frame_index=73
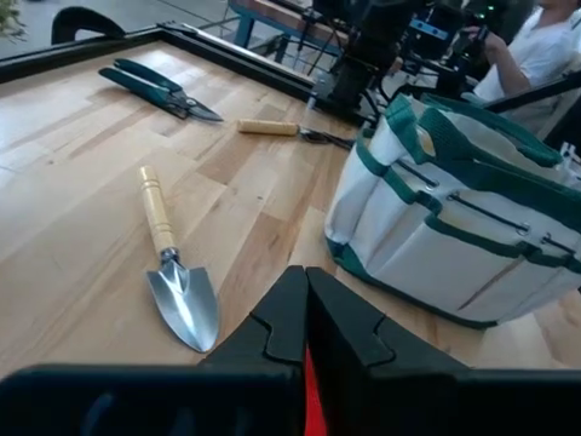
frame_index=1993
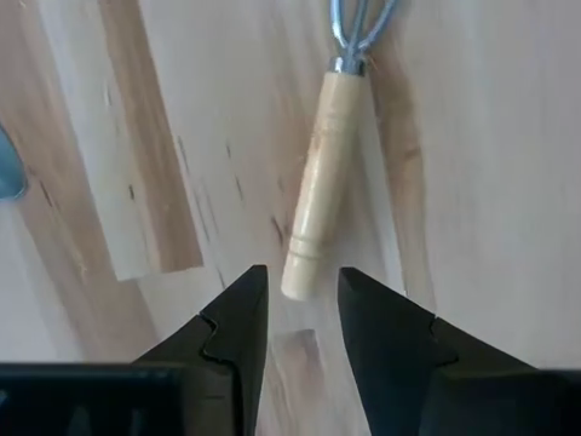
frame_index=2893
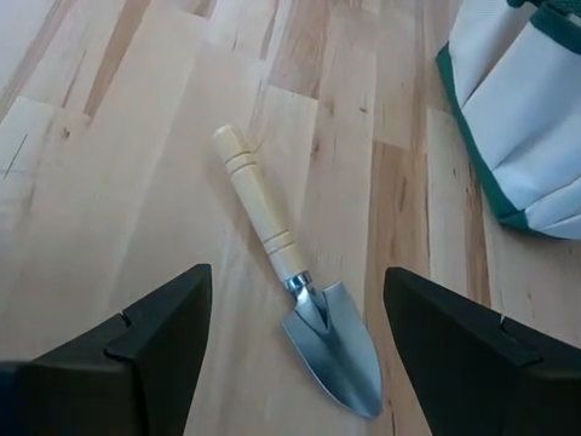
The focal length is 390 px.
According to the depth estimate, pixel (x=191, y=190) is 22 cm from the camera.
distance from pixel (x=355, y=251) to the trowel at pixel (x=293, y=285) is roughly 5 cm
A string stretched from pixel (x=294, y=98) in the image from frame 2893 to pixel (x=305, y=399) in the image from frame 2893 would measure 19 cm.
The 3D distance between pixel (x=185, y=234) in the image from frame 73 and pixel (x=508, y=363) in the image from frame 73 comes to 29 cm.
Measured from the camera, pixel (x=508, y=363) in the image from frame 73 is 34 cm away.
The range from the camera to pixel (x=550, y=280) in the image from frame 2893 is 28 cm.
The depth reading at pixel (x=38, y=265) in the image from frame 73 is 25 cm.
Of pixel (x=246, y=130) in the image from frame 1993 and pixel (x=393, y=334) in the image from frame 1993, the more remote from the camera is pixel (x=246, y=130) in the image from frame 1993.
